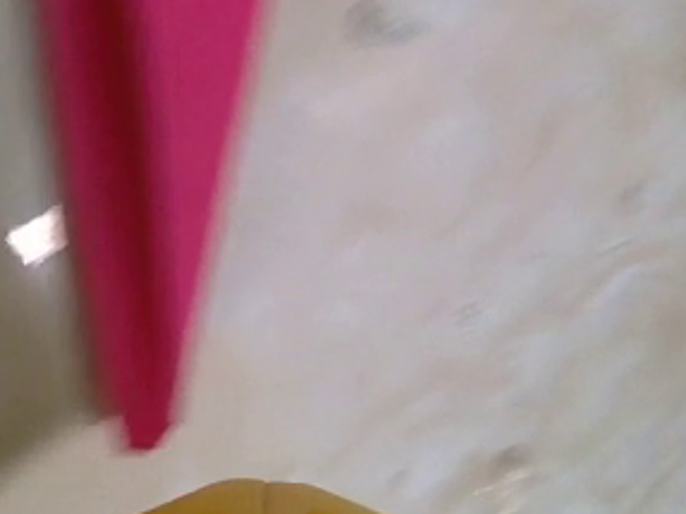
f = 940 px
> Which one's further back, the spot at pixel (634, 257) or the spot at pixel (216, 41)?
spot at pixel (634, 257)
> Which one's further back, the spot at pixel (603, 283) or the spot at pixel (345, 60)?
spot at pixel (603, 283)
> Which one's further back, the spot at pixel (407, 445) or the spot at pixel (684, 178)?
spot at pixel (684, 178)
> depth from camera for the spot at pixel (651, 199)
I need it in centimeters. Just the number.
18.3
> How far would I have to move to get from the spot at pixel (407, 445) to the spot at pixel (345, 60) in a straight line? I need it in centimeters. Just the number.
6.6
